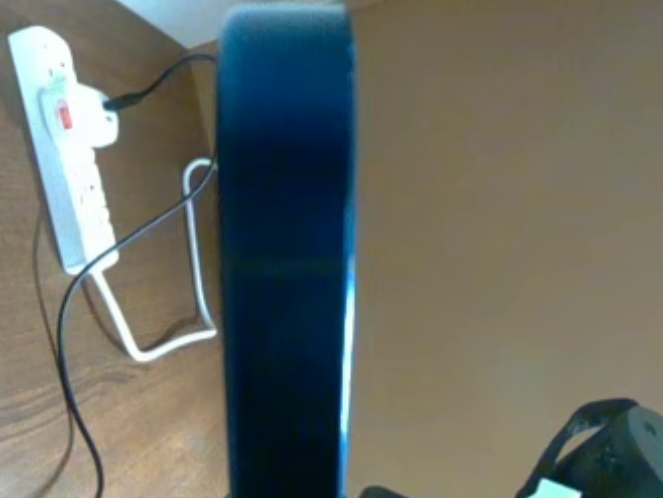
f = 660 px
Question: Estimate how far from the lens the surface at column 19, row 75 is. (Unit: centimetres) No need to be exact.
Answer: About 53 centimetres.

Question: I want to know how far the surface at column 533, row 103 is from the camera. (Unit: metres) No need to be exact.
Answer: About 0.90 metres.

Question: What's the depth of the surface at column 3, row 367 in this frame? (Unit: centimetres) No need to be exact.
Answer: About 43 centimetres.

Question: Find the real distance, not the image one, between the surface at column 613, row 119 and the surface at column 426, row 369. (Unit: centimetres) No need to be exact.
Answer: About 41 centimetres.

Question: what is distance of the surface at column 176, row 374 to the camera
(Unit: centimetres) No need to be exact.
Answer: About 70 centimetres.

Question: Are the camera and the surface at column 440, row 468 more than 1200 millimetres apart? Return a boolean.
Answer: False

